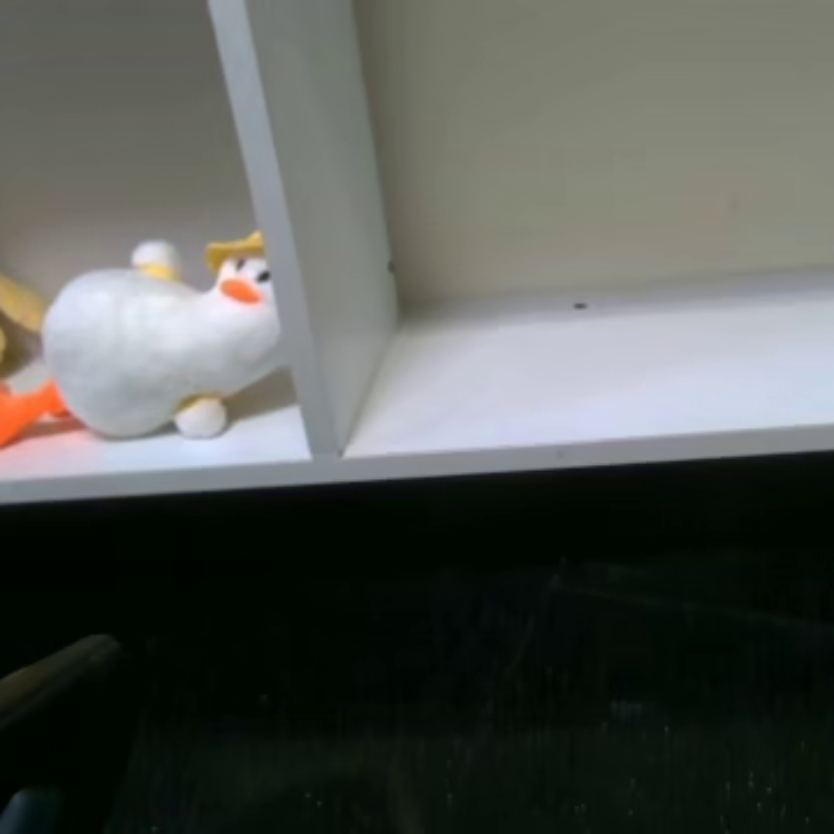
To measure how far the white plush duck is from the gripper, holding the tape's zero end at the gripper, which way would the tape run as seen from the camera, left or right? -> Left.
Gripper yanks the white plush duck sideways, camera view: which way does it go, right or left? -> Right.
